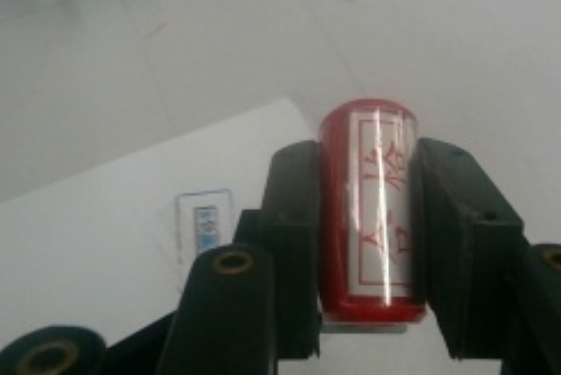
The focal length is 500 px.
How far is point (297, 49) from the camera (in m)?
0.263
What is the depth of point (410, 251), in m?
0.091
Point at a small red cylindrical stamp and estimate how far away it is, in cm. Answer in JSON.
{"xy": [373, 293], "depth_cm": 8.7}
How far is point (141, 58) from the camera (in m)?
0.256
